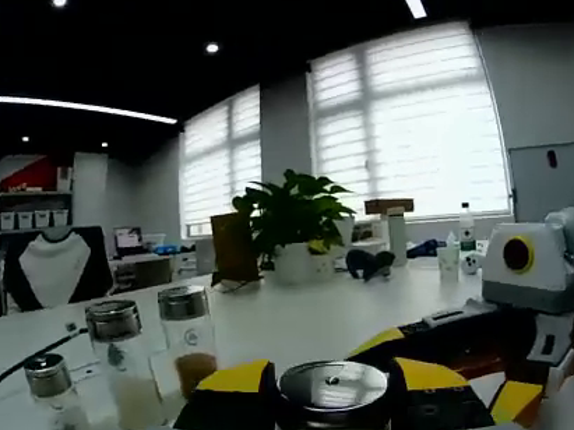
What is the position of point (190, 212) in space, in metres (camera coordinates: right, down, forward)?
(-1.402, -0.043, 4.102)

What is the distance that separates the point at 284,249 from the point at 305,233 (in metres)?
0.089

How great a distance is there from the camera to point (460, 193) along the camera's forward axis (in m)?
1.988

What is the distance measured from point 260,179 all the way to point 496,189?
2347 mm

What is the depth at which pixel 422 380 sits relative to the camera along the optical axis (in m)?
0.076

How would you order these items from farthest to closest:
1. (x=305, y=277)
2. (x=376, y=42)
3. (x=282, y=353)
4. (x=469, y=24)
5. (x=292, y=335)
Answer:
(x=376, y=42) > (x=469, y=24) > (x=305, y=277) > (x=292, y=335) > (x=282, y=353)

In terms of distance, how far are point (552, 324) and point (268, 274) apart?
108.6 centimetres

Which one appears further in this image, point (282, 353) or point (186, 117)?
point (186, 117)

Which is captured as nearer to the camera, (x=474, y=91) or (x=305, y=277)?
(x=305, y=277)

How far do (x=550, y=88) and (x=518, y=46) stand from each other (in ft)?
1.484

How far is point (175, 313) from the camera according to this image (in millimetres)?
263

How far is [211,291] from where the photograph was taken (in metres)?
0.902

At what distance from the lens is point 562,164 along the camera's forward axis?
126.4 centimetres

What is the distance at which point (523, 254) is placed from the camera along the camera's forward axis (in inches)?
5.90

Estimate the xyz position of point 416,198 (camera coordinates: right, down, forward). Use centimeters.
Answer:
(104.5, -14.1, 221.3)

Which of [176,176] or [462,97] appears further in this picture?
[176,176]

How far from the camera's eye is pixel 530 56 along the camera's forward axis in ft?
4.846

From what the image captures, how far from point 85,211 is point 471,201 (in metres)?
5.219

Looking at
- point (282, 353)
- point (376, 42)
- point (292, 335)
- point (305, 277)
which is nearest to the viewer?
point (282, 353)

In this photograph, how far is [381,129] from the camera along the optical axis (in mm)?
2387

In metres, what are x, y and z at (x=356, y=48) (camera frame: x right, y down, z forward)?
(0.622, -1.662, 2.510)

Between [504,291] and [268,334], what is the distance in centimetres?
39.2

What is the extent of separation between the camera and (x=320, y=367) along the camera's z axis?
0.108 meters
